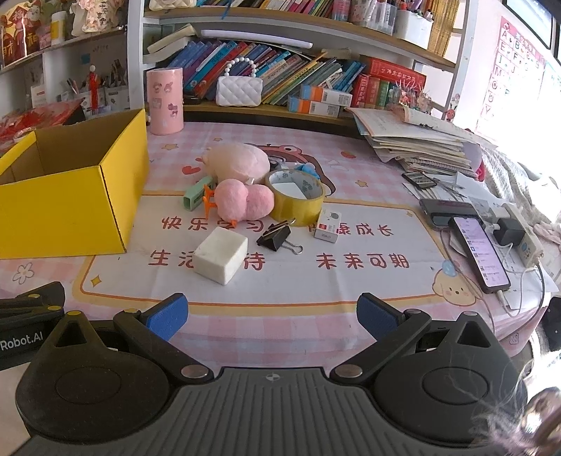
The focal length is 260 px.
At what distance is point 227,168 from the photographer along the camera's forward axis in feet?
1.167

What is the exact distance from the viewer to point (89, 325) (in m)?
0.067

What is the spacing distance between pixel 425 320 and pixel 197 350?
0.198m

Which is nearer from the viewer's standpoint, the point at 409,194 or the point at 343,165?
the point at 409,194

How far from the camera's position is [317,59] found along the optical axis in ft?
2.029

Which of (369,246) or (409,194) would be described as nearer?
(369,246)

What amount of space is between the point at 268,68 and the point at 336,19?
253 millimetres

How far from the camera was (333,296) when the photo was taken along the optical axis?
27.7 cm

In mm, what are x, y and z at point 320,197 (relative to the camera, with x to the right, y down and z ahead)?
(68, -48, 348)

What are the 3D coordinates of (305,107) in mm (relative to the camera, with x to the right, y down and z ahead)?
(98, -357, 680)

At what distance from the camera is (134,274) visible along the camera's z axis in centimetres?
26.5

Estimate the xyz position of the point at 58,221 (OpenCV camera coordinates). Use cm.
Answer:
(-24.3, -1.4, 22.8)

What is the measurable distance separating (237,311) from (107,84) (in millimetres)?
952

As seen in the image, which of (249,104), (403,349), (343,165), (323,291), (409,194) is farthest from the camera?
(249,104)

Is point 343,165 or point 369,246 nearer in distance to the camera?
point 369,246

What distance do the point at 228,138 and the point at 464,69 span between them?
0.756m

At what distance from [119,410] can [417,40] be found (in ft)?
2.800

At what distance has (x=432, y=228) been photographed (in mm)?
402

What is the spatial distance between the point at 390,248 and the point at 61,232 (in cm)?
43.4

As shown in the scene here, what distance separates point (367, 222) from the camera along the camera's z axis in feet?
1.274

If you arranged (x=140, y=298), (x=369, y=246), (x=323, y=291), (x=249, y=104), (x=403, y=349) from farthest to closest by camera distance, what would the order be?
(x=249, y=104) → (x=369, y=246) → (x=323, y=291) → (x=140, y=298) → (x=403, y=349)

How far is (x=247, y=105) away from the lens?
0.667m

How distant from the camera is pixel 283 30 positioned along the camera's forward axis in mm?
642
